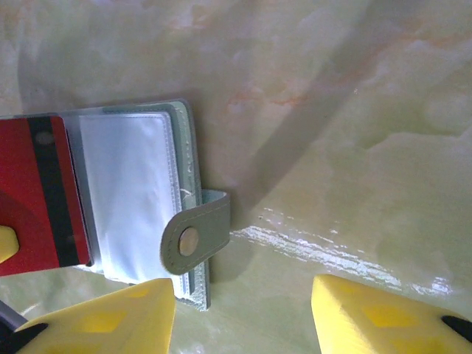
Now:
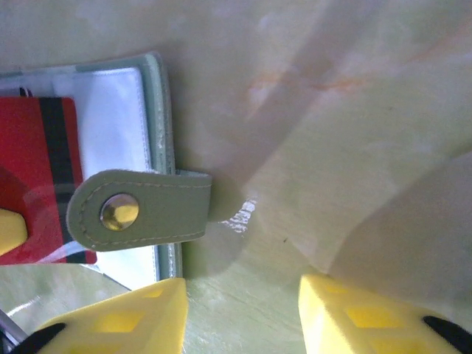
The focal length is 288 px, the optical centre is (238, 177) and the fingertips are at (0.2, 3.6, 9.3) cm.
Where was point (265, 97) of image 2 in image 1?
[241, 110]
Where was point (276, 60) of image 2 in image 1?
[247, 84]
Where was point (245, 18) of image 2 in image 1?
[223, 53]
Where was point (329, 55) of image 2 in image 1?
[283, 80]
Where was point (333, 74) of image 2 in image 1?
[287, 93]
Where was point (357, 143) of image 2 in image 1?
[306, 141]
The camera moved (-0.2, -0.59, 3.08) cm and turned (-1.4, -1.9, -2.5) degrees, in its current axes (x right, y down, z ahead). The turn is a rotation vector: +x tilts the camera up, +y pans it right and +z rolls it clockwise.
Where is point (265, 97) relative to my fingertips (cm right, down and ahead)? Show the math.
Same point in image 1: (241, 110)
Lens distortion: small
With the camera's turn undone = (241, 110) rotated by (1.4, 1.9, 2.5) degrees = (254, 103)
Parallax in x = 254 - 265 = -11 px
Pixels from centre = 254 - 238 = 16 px
Depth = (focal length * move right - pixels from centre * move ahead) / parallax = (288 * (-0.2) - 16 * 3.08) / (-11) = (-57.6 - 49.28) / (-11) = -106.88 / (-11) = 9.7 cm
Right of the camera = (x - centre x) * depth / focal length = (265 - 238) * 9.7 / 288 = 0.9 cm
Down from the camera = (y - centre y) * depth / focal length = (97 - 177) * 9.7 / 288 = -2.7 cm
Offset = (right, down, depth) - fingertips = (0.9, -2.7, 9.7) - (0.2, 3.6, 9.3) = (0.7, -6.3, 0.4) cm
Between the fingers? no
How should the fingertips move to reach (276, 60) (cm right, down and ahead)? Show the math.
Same point in image 1: (247, 84)
Lens distortion: small
With the camera's turn undone = (247, 84) rotated by (1.4, 1.9, 2.5) degrees = (261, 77)
Parallax in y = 77 - 60 = 17 px
Pixels from centre = 77 - 177 = -100 px
Depth = (focal length * move down - pixels from centre * move ahead) / parallax = (288 * (-0.59) - (-100) * 3.08) / 17 = (-169.92 - (-308)) / 17 = 138.08 / 17 = 8.1 cm
Right of the camera = (x - centre x) * depth / focal length = (276 - 238) * 8.1 / 288 = 1.1 cm
Down from the camera = (y - centre y) * depth / focal length = (60 - 177) * 8.1 / 288 = -3.3 cm
Offset = (right, down, depth) - fingertips = (1.1, -3.3, 8.1) - (0.2, 3.6, 9.3) = (0.9, -6.9, -1.2) cm
Between the fingers? no
